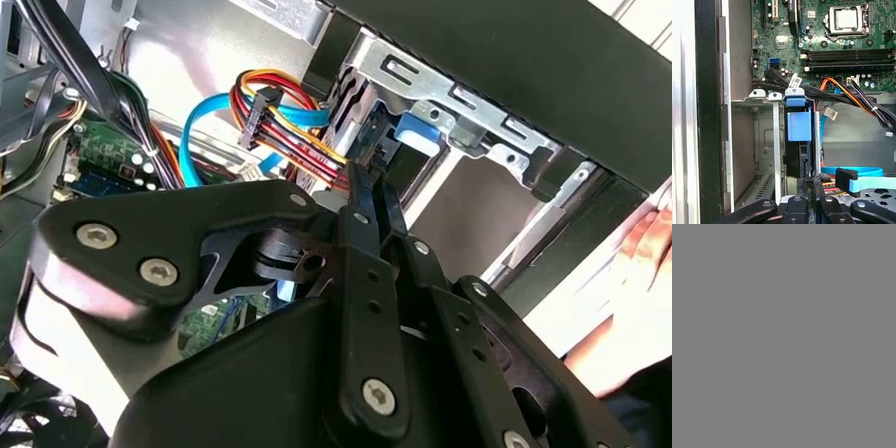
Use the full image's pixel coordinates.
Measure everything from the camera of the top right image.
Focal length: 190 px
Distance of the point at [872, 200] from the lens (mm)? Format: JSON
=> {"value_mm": 234}
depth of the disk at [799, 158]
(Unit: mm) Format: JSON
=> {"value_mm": 172}
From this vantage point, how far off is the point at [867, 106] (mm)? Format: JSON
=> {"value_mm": 243}
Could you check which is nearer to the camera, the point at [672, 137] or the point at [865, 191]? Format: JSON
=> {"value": "point at [865, 191]"}
